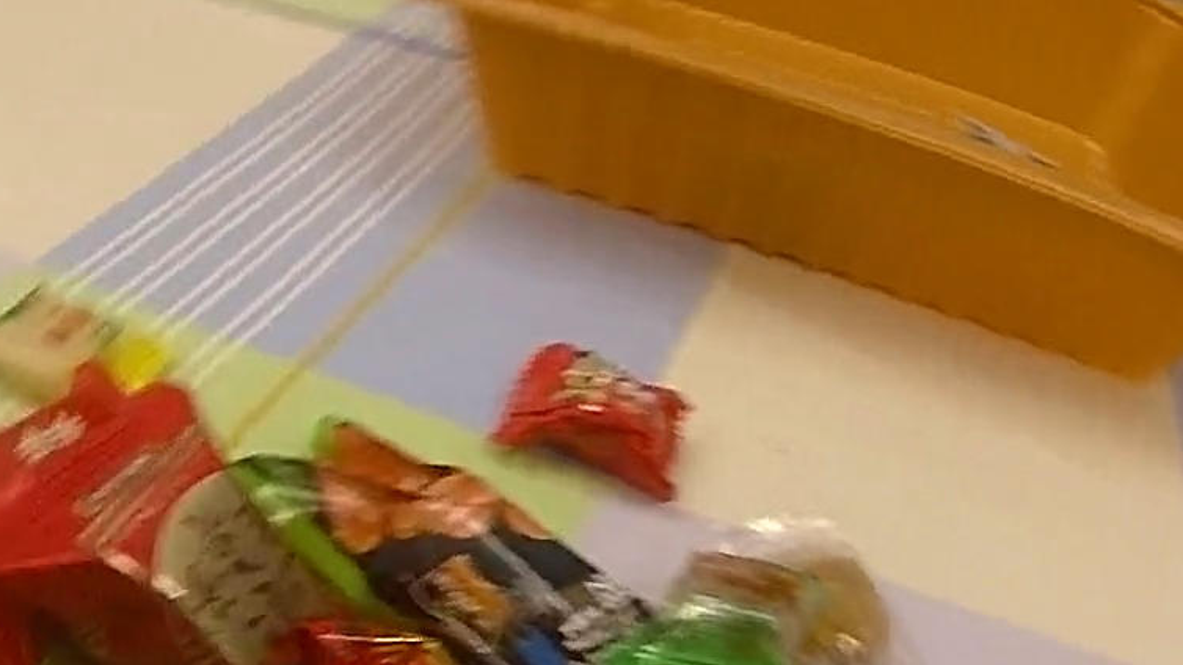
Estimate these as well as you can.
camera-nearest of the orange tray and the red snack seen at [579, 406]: the red snack
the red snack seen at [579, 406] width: 2.1 cm
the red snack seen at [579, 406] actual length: 3.7 cm
